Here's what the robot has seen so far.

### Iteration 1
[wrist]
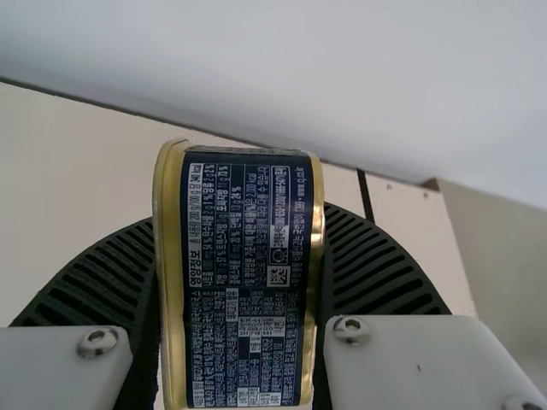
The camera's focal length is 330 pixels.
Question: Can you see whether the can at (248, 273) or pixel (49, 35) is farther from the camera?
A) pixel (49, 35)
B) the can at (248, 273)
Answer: A) pixel (49, 35)

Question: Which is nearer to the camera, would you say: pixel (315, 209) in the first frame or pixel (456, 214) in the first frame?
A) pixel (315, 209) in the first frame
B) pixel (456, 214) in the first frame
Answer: A) pixel (315, 209) in the first frame

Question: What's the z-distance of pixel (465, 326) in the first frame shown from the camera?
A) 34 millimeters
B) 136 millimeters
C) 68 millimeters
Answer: C) 68 millimeters


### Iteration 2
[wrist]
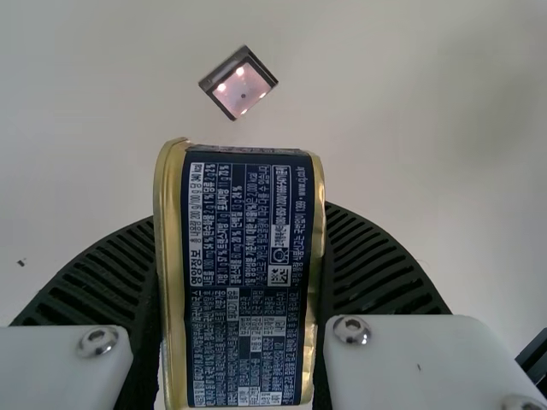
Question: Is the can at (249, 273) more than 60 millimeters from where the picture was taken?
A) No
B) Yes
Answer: B) Yes

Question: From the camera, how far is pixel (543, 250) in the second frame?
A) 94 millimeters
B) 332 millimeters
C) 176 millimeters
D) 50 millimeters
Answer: B) 332 millimeters

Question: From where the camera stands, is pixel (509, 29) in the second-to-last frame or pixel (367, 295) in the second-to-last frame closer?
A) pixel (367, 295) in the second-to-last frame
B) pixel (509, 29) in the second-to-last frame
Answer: A) pixel (367, 295) in the second-to-last frame


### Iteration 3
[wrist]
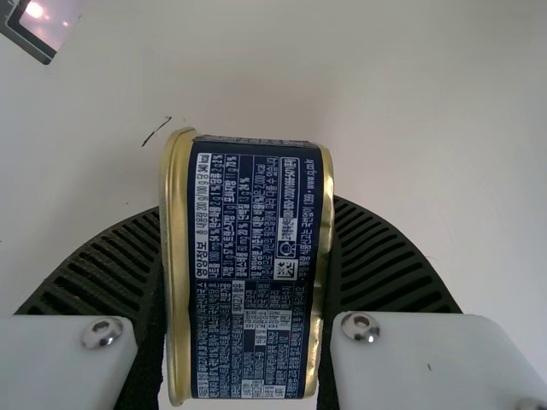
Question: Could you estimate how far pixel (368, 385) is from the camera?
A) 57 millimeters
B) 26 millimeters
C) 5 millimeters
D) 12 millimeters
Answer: A) 57 millimeters

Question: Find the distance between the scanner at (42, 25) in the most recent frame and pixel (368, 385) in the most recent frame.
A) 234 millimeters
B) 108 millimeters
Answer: A) 234 millimeters

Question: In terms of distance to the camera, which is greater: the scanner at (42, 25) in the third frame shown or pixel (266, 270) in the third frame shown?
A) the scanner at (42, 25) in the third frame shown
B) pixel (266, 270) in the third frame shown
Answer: A) the scanner at (42, 25) in the third frame shown

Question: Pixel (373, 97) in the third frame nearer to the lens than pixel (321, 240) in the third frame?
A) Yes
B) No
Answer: B) No

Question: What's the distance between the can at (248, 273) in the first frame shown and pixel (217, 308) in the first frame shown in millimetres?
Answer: 14 millimeters

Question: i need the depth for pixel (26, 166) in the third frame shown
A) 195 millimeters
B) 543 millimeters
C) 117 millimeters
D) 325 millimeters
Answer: A) 195 millimeters

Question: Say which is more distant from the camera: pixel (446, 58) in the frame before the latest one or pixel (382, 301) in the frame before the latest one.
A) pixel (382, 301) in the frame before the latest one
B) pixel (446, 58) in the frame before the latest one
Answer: B) pixel (446, 58) in the frame before the latest one

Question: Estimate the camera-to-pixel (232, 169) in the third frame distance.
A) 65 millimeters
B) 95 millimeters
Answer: B) 95 millimeters

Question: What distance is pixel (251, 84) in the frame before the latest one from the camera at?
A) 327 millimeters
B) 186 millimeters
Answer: A) 327 millimeters

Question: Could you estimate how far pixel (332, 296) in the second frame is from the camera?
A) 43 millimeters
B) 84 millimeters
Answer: B) 84 millimeters

